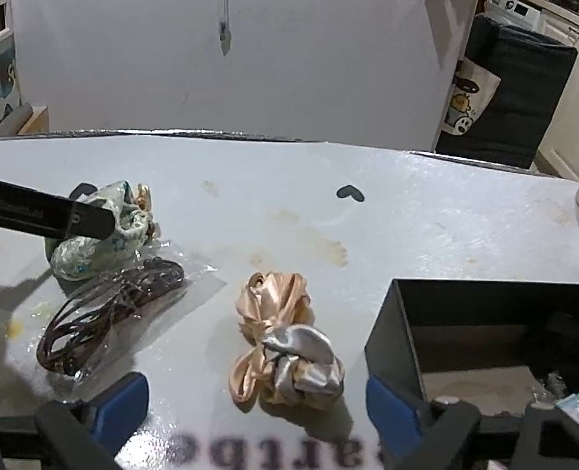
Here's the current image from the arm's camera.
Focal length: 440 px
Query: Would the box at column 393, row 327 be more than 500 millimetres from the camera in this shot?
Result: nope
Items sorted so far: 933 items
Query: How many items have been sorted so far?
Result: So far, 933 items have been sorted.
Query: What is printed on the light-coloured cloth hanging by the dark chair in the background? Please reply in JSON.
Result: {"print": "cartoon-like faces or figures"}
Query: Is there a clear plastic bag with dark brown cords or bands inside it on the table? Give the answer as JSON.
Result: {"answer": "yes"}
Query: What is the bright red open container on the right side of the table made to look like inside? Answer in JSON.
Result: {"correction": "The open container on the right is black, not bright red", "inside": "it has a brownish bottom"}
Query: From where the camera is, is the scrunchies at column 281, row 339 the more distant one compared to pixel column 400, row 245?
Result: nope
